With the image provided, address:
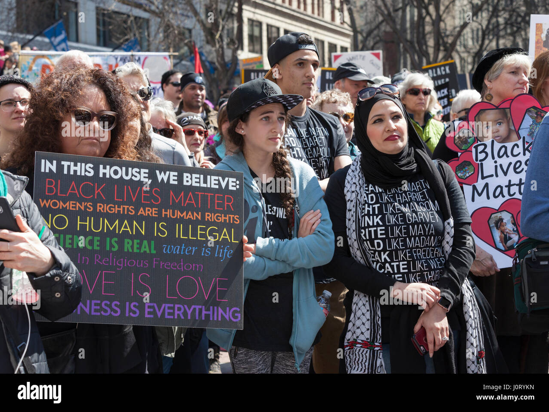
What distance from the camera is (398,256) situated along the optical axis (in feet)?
10.8

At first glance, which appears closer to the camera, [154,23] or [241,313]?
[241,313]

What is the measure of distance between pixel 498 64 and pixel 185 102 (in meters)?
4.27

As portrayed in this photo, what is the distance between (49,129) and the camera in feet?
9.47

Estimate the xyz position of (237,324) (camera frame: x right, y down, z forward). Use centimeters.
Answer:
(-18, 59, 299)

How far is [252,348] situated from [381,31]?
35.8 m

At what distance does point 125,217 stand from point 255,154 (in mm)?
975

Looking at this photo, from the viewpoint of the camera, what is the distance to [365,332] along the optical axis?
3.30 meters

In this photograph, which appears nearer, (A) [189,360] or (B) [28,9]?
(A) [189,360]

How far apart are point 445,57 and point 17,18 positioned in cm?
1905

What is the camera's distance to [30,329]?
2.31m

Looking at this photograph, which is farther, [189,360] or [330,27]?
[330,27]

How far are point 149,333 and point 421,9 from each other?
21869mm

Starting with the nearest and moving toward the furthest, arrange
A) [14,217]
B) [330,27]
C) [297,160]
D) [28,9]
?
[14,217], [297,160], [28,9], [330,27]

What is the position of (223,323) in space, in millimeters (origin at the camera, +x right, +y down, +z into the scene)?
(-256, 583, 2973)

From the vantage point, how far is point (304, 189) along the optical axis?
11.5 feet

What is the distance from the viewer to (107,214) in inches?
114

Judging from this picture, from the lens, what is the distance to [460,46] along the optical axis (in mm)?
38126

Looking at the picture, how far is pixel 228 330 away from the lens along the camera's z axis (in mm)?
3299

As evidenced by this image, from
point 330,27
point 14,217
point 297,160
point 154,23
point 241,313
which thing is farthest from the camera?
point 330,27

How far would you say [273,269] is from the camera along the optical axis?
326cm

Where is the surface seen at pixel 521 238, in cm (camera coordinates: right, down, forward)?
(165, 21, 398)

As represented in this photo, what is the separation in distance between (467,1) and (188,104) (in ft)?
109
